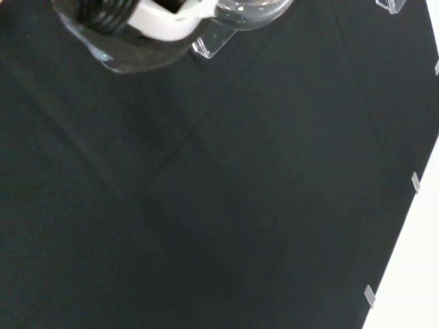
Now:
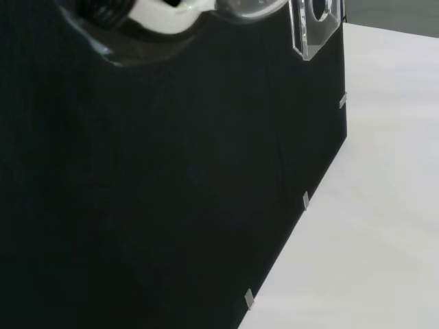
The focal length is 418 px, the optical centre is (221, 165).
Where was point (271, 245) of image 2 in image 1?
[385, 235]
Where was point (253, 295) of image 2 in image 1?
[373, 291]
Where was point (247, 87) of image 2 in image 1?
[328, 69]
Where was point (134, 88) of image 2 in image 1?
[211, 90]
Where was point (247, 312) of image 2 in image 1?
[370, 310]
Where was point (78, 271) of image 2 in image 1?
[188, 280]
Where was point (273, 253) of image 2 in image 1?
[388, 243]
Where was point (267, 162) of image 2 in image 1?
[364, 145]
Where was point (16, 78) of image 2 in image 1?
[100, 98]
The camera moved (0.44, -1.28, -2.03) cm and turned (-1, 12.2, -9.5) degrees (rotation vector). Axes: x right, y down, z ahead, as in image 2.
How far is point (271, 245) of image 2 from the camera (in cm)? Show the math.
Match in image 1: (385, 235)
Lens distortion: small
Without the rotation = (385, 235) rotated by (1, -12.2, 9.5) degrees = (277, 241)
Shift in x = 277 - 271 = 6 px, too small to triangulate
Estimated depth ~ 81.8 cm
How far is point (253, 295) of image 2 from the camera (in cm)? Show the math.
Match in image 1: (373, 291)
Lens distortion: small
Without the rotation = (373, 291) rotated by (1, -12.2, 9.5) degrees = (257, 292)
Shift in x = 257 - 253 = 4 px, too small to triangulate
Estimated depth ~ 78.1 cm
